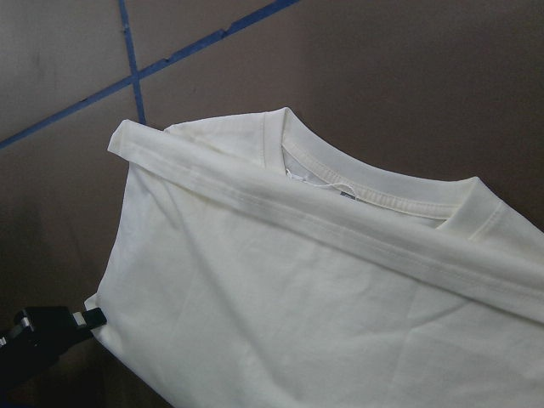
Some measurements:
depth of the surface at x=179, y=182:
16.1 inches
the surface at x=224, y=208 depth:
15.1 inches
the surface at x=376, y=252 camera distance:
12.4 inches
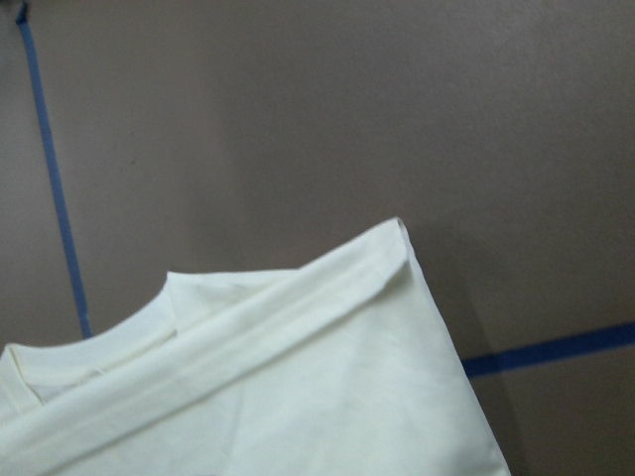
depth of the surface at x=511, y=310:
8.9 inches
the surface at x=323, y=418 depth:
10.0 inches
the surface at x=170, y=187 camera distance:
12.1 inches
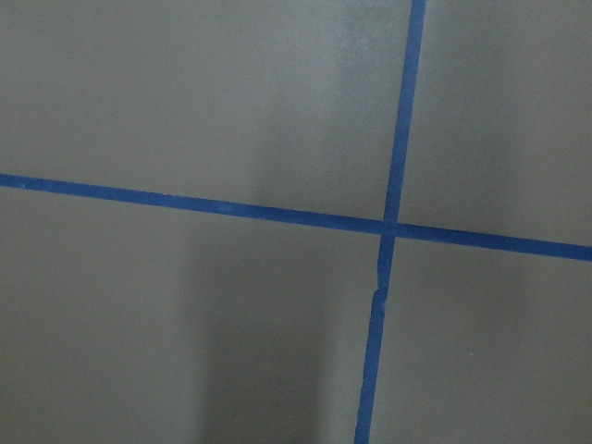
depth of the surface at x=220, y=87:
12.8 inches
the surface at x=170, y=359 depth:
12.7 inches
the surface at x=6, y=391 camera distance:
13.3 inches
